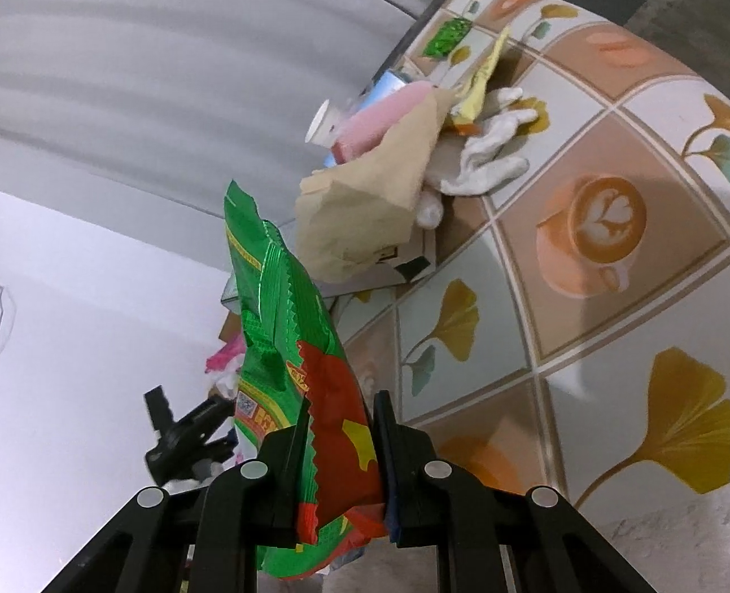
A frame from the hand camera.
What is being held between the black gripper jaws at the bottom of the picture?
a shiny green and red packet
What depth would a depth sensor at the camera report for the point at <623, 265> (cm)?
I'd estimate 12cm.
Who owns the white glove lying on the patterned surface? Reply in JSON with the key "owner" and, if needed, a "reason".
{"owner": null, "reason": "The photo can't show who owns the glove."}
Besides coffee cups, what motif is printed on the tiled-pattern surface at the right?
yellow and green leaves
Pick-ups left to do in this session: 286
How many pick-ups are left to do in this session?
There are 286 pick-ups left to do in this session.
